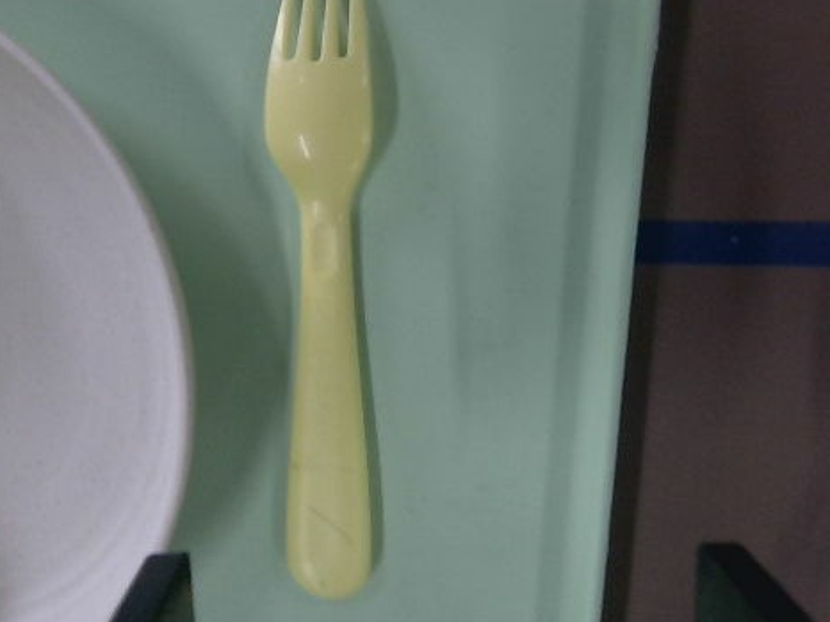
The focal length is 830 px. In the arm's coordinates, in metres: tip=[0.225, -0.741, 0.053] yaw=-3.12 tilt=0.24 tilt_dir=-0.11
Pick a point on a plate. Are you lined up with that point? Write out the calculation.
Plate: at (73, 376)
Spot straight below the gripper: (471, 489)
Gap right in the picture ≈ -0.106 m
Gap up in the picture ≈ 0.026 m
Picture right, in the arm's axes = (cos(yaw), sin(yaw)) = (cos(-3.12), sin(-3.12)) = (-1.000, -0.022)
Picture up, in the arm's axes = (-sin(yaw), cos(yaw)) = (0.022, -1.000)
Move = gap right · picture right + gap up · picture up = -0.106 · (-1.000, -0.022) + 0.026 · (0.022, -1.000) = (0.107, -0.024) m
Target = tip + move = (0.225, -0.741) + (0.107, -0.024) = (0.332, -0.765) m
Length of the move = √(0.107² + (-0.024)²) = 0.110 m
Lined up (within 0.02 m)? 0.110 ≥ 0.02, so no
